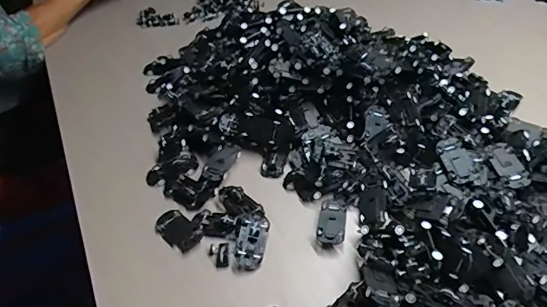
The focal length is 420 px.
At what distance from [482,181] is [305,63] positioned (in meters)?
0.254

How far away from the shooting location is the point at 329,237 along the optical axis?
1.455ft

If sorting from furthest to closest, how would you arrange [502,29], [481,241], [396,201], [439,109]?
1. [502,29]
2. [439,109]
3. [396,201]
4. [481,241]

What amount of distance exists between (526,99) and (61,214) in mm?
1040

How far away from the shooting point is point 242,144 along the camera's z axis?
56.4cm

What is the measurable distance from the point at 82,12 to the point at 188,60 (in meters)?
0.437

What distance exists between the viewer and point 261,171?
1.786 ft

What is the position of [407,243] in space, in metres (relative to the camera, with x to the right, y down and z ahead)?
(0.132, 0.088, 0.409)

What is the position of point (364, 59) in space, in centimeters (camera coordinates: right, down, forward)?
(12.1, -12.5, 55.4)

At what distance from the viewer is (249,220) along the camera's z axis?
0.469 m

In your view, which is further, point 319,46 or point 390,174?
point 319,46

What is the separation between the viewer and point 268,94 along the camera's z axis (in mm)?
581

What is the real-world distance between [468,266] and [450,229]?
6.6 centimetres

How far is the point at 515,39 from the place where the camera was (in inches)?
28.39

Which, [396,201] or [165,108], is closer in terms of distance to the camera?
[396,201]

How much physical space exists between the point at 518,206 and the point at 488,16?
507mm

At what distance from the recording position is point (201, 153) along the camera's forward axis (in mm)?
567

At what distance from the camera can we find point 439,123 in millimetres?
510

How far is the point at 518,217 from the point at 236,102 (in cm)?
36.3

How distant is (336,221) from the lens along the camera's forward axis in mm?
463

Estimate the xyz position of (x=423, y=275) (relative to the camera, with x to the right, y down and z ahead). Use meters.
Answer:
(0.138, 0.112, 0.383)

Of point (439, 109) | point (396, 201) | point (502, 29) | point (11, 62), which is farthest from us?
point (11, 62)

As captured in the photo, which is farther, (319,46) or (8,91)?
(8,91)
